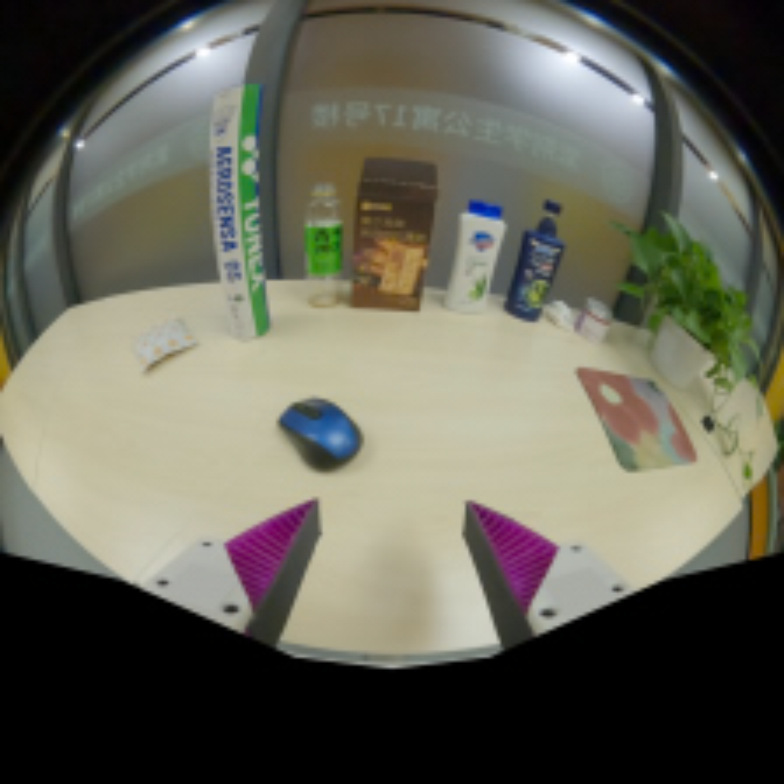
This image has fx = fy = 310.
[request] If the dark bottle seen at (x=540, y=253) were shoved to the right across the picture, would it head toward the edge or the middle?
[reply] the edge
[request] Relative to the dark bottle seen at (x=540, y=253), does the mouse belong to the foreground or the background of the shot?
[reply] the foreground
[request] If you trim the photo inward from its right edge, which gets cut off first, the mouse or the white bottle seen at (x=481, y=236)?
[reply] the white bottle
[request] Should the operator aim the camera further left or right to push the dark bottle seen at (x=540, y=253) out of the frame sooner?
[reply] left
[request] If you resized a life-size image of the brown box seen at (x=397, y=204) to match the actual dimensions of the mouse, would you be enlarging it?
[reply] no
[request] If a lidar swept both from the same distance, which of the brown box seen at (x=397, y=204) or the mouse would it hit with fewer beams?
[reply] the mouse
